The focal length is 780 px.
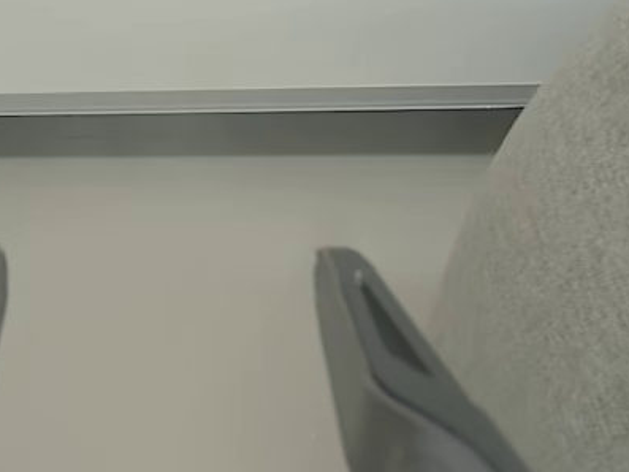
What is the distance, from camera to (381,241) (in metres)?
0.561

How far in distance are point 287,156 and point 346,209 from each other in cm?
6.9

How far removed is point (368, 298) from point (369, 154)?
0.523m

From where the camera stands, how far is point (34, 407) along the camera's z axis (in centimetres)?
45.0

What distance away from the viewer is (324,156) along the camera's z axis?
0.614 m

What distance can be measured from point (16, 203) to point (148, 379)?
188mm

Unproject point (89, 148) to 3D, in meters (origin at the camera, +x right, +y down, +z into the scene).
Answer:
(-0.178, -0.070, 0.604)

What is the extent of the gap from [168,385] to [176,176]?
0.182m

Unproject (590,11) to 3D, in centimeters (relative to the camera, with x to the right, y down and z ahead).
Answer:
(16.9, -14.1, 53.2)

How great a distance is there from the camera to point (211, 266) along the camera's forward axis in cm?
53.5

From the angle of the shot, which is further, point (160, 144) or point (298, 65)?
point (160, 144)

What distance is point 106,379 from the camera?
469 mm

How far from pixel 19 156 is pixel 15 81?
9.1cm

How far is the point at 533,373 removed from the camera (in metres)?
0.220

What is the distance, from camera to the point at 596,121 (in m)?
0.219

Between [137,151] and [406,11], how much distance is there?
0.228m

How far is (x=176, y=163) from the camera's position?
600mm

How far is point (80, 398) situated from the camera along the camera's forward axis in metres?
0.458

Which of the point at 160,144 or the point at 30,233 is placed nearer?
the point at 30,233

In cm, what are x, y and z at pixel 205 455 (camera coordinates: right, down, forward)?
(-6.2, 12.5, 44.4)
